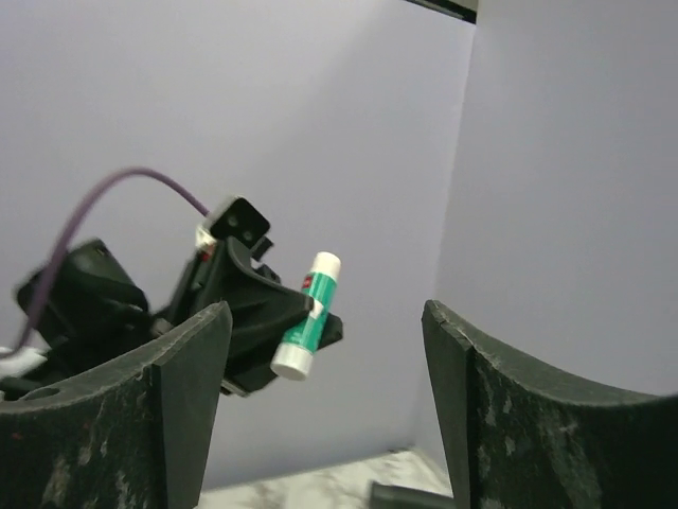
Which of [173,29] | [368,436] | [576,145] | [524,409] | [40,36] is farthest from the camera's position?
[368,436]

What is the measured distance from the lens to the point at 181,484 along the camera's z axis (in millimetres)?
103

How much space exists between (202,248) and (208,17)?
496 millimetres

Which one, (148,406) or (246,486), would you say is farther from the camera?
(246,486)

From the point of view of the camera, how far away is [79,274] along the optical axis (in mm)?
293

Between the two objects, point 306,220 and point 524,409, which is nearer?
point 524,409

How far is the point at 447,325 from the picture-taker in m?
0.118

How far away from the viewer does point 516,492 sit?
0.072 meters

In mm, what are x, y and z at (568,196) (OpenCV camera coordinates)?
(365, -98, 664)

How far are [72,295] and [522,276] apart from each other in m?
0.682

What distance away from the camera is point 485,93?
82.6cm

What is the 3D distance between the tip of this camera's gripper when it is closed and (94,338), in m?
0.237

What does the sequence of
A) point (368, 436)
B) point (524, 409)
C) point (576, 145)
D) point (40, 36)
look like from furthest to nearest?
point (368, 436) → point (576, 145) → point (40, 36) → point (524, 409)

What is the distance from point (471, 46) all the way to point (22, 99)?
796 mm

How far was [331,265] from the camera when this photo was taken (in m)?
0.252

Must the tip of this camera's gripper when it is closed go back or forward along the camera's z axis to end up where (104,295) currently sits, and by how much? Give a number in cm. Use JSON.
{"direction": "forward", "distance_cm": 14.9}

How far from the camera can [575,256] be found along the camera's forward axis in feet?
2.138

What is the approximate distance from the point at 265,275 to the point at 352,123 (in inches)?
20.94

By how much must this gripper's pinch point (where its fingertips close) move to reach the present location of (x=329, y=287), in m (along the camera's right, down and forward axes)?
(-0.001, -0.002, 0.098)

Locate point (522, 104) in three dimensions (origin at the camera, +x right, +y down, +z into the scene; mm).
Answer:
(327, -277, 747)

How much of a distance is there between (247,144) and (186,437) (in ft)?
2.128

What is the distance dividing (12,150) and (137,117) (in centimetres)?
16.7

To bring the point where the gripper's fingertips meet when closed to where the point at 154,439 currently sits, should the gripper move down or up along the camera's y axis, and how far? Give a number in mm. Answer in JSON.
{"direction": "down", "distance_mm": 20}

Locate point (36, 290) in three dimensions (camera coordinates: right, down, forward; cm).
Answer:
(-21.8, 2.3, 29.2)

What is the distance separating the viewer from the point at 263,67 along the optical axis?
0.683m

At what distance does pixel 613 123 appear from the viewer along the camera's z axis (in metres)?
0.604
